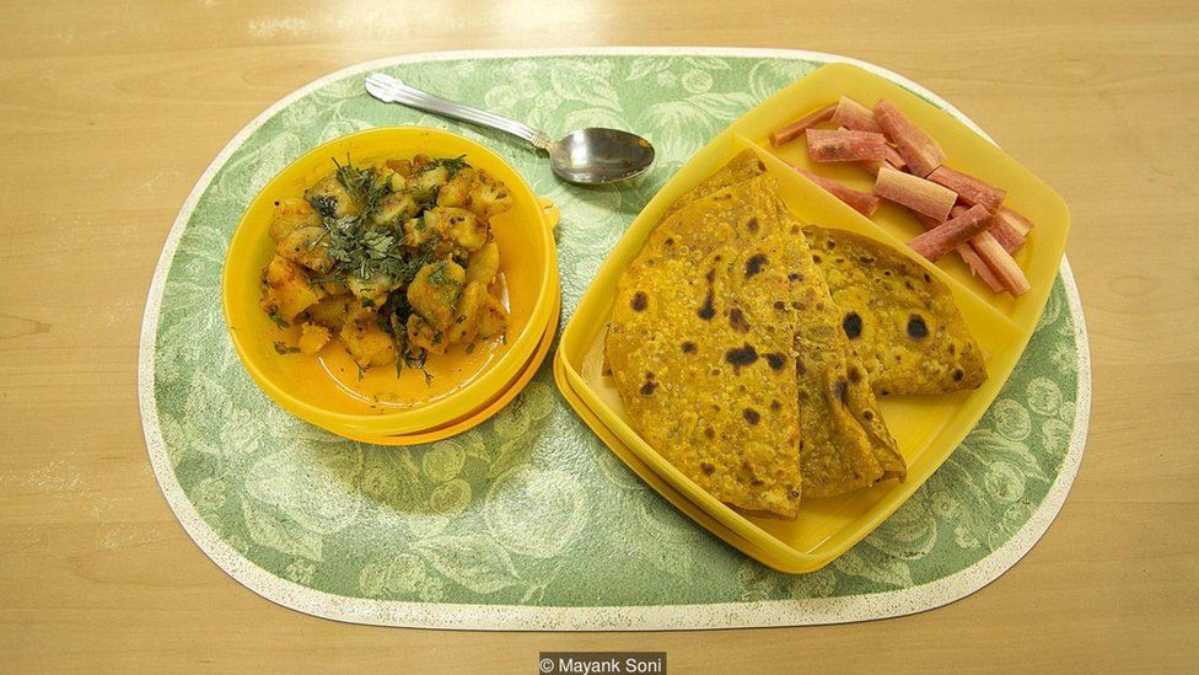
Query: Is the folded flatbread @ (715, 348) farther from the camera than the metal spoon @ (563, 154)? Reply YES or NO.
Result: NO
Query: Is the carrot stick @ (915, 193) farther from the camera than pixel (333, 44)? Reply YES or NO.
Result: NO
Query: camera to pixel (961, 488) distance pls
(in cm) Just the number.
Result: 39.8
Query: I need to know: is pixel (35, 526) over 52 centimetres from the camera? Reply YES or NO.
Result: NO
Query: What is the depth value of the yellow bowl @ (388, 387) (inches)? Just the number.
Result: 15.7
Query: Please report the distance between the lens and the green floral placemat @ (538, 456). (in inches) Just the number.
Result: 15.8
